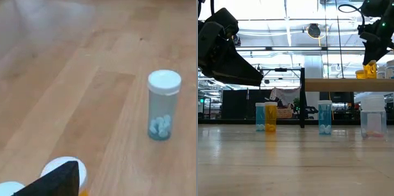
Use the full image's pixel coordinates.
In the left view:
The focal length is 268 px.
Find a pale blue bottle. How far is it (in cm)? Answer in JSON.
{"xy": [163, 103], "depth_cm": 21.5}
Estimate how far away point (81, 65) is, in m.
0.344
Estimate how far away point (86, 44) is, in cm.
38.3
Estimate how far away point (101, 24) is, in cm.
43.1
